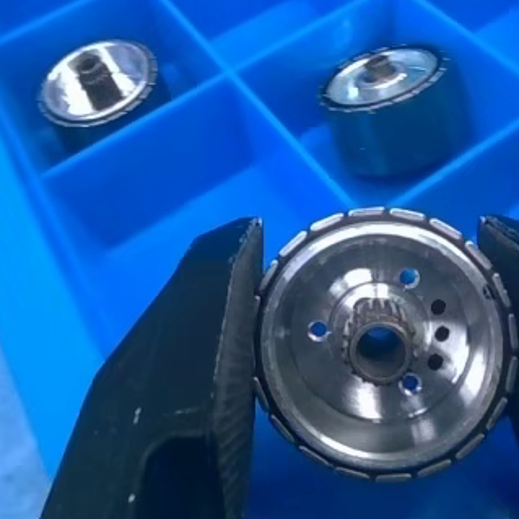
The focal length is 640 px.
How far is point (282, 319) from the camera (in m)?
0.088
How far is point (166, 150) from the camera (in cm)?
15.7
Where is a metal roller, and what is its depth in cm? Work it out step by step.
Pixel: (386, 340)
Edges: (386, 210), (386, 480)
Size in the image = 480 − 210 = 270 px
Actual size ≈ 3.5 cm
Depth = focal length × actual size ÷ size in the image = 640 × 3.5 ÷ 270 = 8.3 cm
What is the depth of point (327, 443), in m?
0.083
